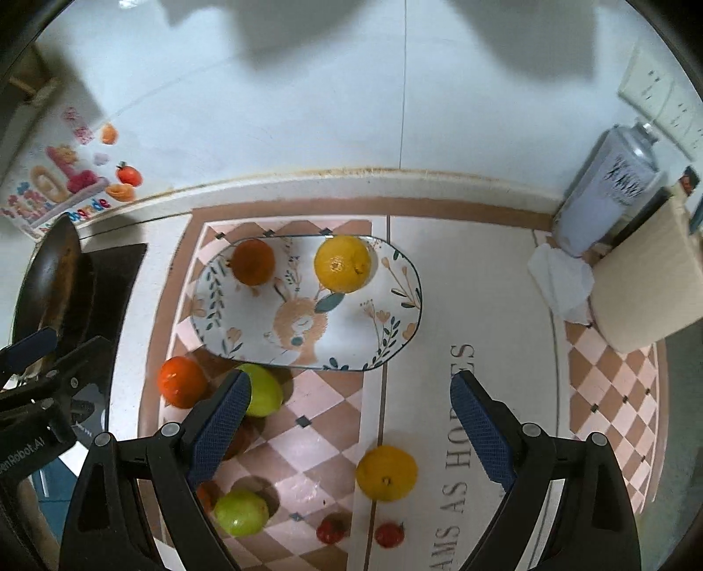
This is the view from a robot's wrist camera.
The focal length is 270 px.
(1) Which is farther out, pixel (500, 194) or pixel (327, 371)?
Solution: Pixel (500, 194).
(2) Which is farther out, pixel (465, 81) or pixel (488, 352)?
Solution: Pixel (488, 352).
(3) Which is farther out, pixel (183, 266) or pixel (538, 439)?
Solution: Pixel (183, 266).
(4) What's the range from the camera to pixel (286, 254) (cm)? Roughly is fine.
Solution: About 33 centimeters.
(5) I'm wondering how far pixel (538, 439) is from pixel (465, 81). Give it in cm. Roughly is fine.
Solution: About 30 centimeters.
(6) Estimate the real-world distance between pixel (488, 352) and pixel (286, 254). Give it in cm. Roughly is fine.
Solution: About 27 centimeters.
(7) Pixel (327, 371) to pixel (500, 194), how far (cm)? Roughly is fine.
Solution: About 34 centimeters.
